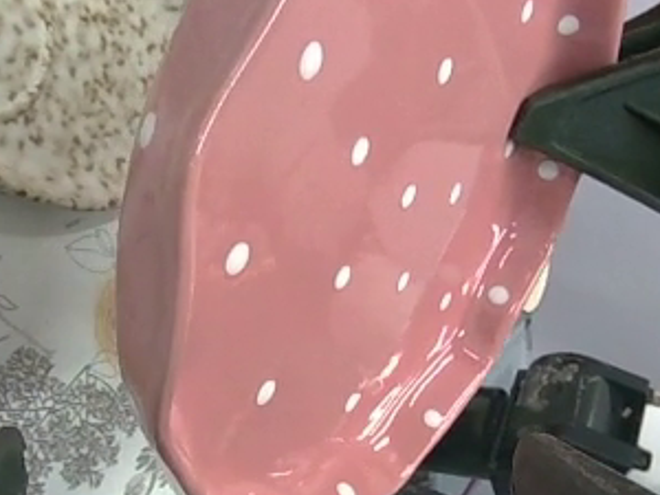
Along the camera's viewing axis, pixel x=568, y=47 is 26.9 cm out.
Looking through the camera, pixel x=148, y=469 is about 35.0 cm away.
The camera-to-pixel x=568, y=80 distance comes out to 27.2 cm.
